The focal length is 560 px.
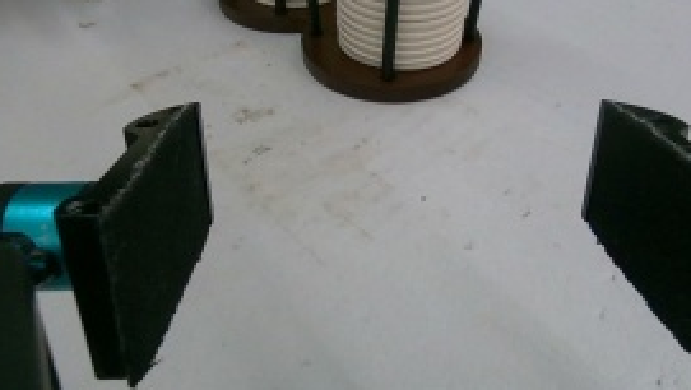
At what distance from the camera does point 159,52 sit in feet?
1.108

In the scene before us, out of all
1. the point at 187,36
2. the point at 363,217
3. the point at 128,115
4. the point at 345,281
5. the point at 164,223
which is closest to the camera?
the point at 164,223

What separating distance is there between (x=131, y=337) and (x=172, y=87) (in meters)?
0.252

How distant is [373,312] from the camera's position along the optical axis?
0.666ft

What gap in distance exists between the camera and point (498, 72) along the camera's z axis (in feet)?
1.029

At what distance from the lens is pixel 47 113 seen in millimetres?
294

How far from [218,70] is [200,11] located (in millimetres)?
79

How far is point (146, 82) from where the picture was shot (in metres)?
0.313

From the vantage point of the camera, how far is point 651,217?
92mm

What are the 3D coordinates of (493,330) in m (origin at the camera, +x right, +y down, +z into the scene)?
(0.052, 0.048, 0.197)

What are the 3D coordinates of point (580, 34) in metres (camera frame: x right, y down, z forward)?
(0.149, -0.102, 0.343)

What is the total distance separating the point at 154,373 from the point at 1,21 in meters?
0.304

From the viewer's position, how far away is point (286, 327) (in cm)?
20.0

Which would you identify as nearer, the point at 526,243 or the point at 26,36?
the point at 526,243

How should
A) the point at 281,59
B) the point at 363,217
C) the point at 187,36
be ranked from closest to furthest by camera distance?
the point at 363,217 < the point at 281,59 < the point at 187,36

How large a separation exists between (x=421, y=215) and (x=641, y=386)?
10.0 cm

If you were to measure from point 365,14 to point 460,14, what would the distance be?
53 mm

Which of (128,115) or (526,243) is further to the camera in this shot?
(128,115)

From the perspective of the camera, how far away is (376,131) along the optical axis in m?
0.278

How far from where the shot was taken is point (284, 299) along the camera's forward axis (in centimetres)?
20.8

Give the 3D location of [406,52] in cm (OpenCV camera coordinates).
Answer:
(3.2, -7.5, 28.9)

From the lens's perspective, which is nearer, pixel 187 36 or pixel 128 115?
pixel 128 115
